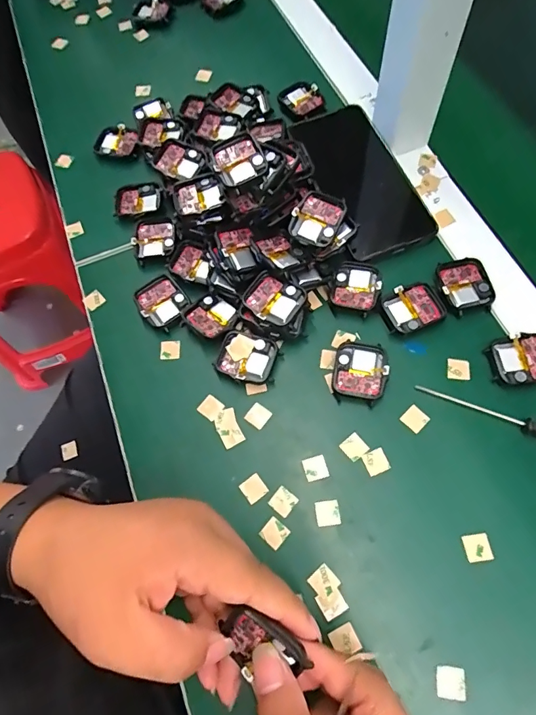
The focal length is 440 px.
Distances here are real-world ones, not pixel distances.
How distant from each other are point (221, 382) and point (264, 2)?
47.4 centimetres

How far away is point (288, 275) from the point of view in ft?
1.074

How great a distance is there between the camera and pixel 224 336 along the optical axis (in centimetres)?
33.7

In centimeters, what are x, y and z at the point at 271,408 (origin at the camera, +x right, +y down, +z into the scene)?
(0.2, 3.8, 32.3)

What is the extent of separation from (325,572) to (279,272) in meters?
0.208

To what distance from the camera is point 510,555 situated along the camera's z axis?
0.277 meters

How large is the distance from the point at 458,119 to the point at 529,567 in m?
0.392

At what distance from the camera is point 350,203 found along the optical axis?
0.449m

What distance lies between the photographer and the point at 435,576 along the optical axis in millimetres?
272

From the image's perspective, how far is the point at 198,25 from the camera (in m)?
0.537

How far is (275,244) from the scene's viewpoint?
0.346 metres

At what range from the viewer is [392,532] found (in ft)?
0.929

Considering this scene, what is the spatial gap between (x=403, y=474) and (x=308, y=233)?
194 mm

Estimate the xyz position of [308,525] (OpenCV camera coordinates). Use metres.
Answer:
(0.026, 0.111, 0.289)

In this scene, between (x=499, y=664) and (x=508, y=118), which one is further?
(x=508, y=118)

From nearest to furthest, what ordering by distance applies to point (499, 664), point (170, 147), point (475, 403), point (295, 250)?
point (499, 664) → point (475, 403) → point (295, 250) → point (170, 147)

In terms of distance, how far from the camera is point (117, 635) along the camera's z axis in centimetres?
20.2

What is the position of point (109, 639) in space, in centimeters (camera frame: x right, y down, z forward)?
(-7.3, 13.1, 20.2)

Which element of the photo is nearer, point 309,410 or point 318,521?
point 318,521

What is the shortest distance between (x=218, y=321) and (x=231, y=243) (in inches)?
2.47

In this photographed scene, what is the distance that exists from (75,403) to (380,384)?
0.992ft

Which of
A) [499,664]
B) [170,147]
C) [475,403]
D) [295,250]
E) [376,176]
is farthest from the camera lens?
[376,176]

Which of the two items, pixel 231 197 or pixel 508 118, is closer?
pixel 231 197
